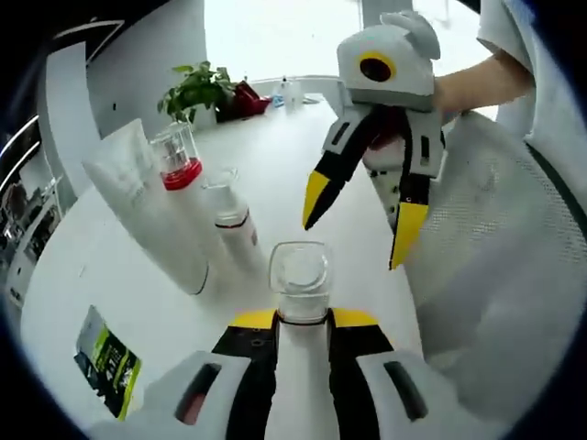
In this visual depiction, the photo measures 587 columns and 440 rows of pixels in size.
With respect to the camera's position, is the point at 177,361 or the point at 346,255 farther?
the point at 346,255

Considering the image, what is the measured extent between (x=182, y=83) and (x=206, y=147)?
0.402 m

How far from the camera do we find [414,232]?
116 mm

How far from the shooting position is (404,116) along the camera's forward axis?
127 millimetres

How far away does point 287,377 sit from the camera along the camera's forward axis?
13.2cm

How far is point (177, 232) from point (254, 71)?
2379mm

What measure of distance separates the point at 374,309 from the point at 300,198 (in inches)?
8.15

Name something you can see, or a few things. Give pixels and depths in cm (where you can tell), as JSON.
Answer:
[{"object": "red-collared clear pump bottle", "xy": [176, 156]}, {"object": "tall white plastic tube", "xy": [151, 210], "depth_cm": 10.9}, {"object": "sachet", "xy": [108, 360]}, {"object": "clear square glass jar", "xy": [298, 280]}]

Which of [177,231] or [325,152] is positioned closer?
[177,231]

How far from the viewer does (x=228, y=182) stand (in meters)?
0.144

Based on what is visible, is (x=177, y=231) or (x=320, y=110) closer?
(x=177, y=231)

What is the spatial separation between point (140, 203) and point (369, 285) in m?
0.226

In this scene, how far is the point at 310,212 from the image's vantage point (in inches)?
6.51

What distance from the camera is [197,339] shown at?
15.5 centimetres

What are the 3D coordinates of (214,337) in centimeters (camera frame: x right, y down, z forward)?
(-8.5, 12.0, 15.9)

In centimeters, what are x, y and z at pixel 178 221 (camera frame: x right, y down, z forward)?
(-9.8, 0.1, 13.9)

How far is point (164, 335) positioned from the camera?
151mm

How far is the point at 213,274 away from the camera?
21.6cm
